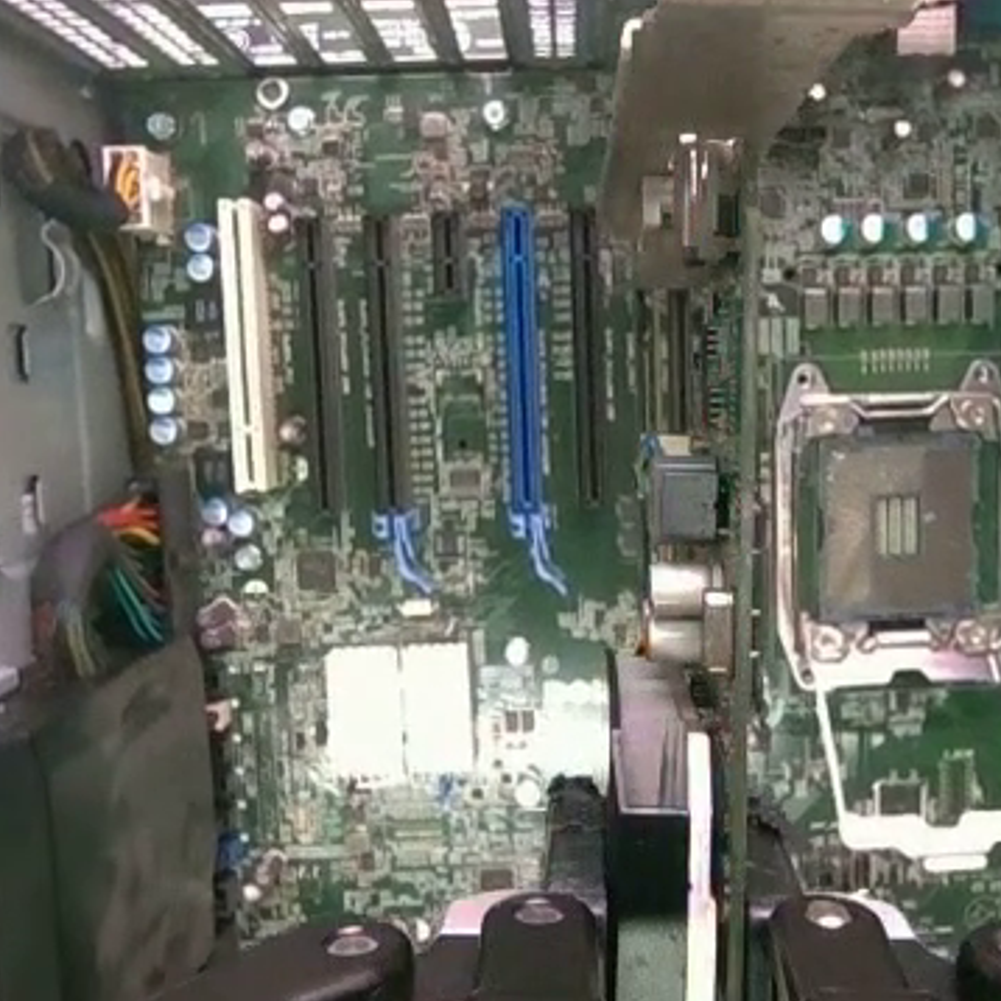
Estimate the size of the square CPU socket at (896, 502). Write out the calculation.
Actual span ~ 6.0 cm
Edge pixels: (896, 431), (896, 622)
Span in the image = 622 - 431 = 191 px
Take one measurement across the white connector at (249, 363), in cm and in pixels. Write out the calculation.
Actual span ~ 8.5 cm
Edge pixels: (238, 198), (258, 491)
Span in the image = sqrt((258 - 238)**2 + (491 - 198)**2) = 294 px
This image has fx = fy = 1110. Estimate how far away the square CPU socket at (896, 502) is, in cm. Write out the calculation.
Distance = focal length * actual span / span in the image = 1110 * 6.0 / 191 = 34.9 cm
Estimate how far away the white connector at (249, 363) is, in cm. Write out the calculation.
Distance = focal length * actual span / span in the image = 1110 * 8.5 / 294 = 32.1 cm
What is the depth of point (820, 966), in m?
0.10
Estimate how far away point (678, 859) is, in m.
0.12
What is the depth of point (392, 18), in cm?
28.5
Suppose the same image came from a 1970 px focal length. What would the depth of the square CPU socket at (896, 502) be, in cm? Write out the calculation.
Distance = focal length * actual span / span in the image = 1970 * 6.0 / 191 = 61.9 cm
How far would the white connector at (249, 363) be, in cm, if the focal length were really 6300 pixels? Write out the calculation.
Distance = focal length * actual span / span in the image = 6300 * 8.5 / 294 = 182.1 cm
